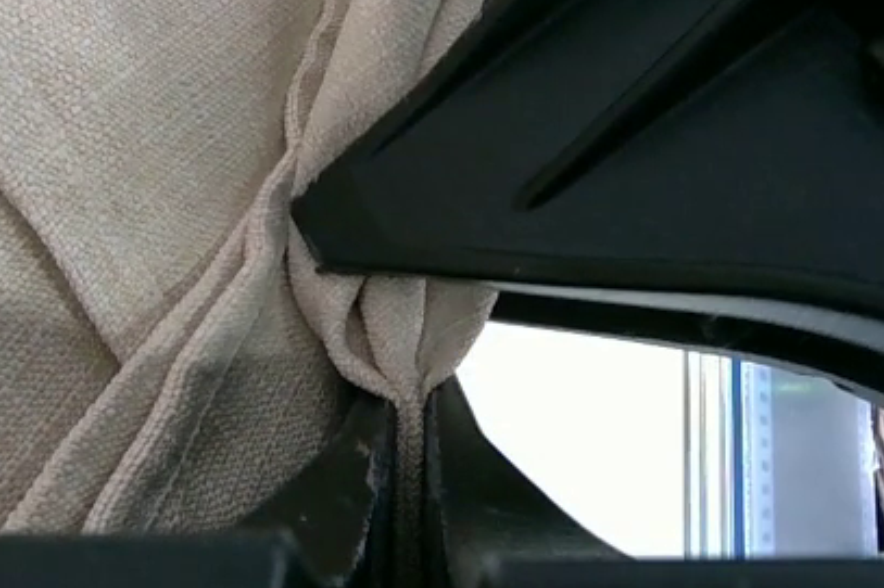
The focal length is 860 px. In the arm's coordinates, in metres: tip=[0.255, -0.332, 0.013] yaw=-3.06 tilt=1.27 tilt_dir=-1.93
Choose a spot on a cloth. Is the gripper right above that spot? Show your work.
Cloth: at (55, 16)
Where the gripper would land: (374, 389)
Gap right in the image ~ -0.067 m
Gap up in the image ~ 0.044 m
Image right, in the arm's axes = (cos(yaw), sin(yaw)) = (cos(-3.06), sin(-3.06)) = (-0.997, -0.082)
Image up, in the arm's axes = (-sin(yaw), cos(yaw)) = (0.082, -0.997)
Move = gap right * image right + gap up * image up = -0.067 * (-0.997, -0.082) + 0.044 * (0.082, -0.997) = (0.070, -0.038) m
Goal = tip + move = (0.255, -0.332) + (0.070, -0.038) = (0.325, -0.370) m
Distance to move = sqrt(0.070**2 + (-0.038)**2) = 0.080 m
Lined up (within 0.02 m)? 0.080 >= 0.02, so no
